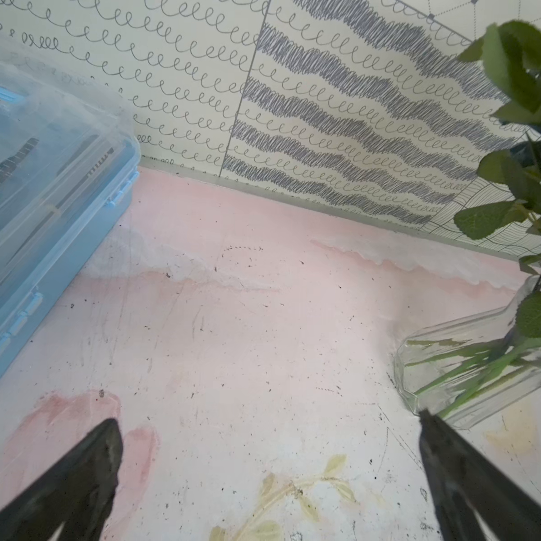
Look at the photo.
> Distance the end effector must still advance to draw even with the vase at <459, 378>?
7 in
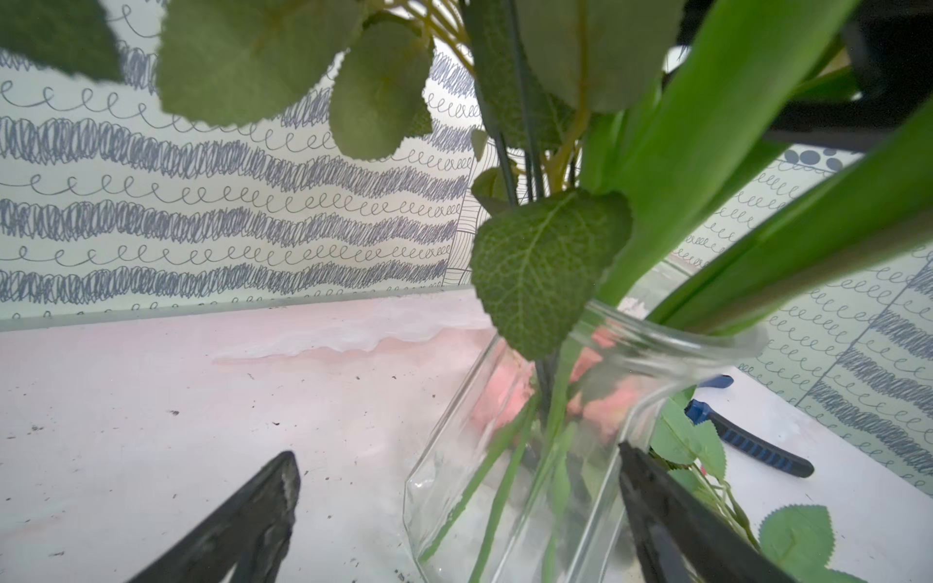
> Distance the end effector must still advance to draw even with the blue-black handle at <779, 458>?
6 in
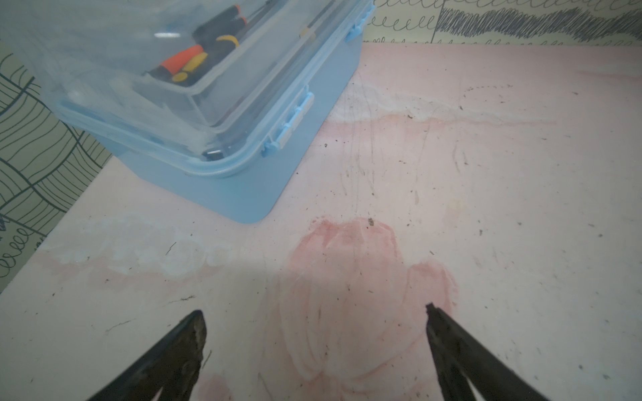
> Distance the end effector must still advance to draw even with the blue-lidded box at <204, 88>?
2 in
